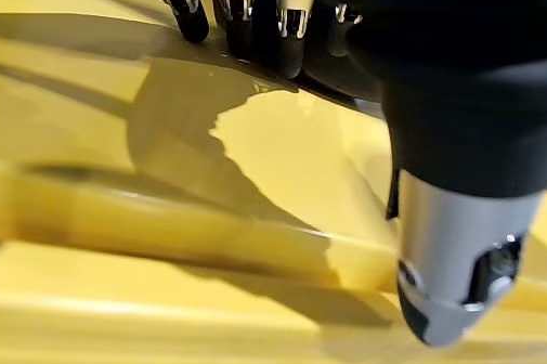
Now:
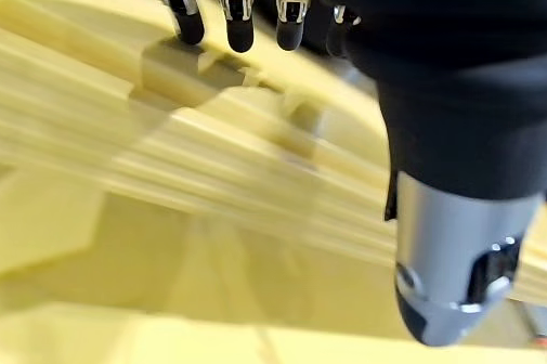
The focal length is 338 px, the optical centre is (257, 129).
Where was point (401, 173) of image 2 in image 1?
on the gripper
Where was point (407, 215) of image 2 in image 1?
on the gripper
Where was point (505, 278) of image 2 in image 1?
on the gripper
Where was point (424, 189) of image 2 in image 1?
on the gripper
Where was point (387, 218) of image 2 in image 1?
on the gripper
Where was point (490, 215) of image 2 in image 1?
on the gripper
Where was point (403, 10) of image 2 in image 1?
on the gripper
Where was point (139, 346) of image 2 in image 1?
out of view
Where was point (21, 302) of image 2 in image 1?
out of view
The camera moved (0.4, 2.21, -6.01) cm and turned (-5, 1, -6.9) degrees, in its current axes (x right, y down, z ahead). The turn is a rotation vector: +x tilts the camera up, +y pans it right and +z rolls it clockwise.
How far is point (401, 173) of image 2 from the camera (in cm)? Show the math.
In image 1: it moves with the camera, so can't triangulate
Depth ≈ 7.2 cm
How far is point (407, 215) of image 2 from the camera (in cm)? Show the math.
In image 1: it moves with the camera, so can't triangulate
Depth ≈ 7.5 cm
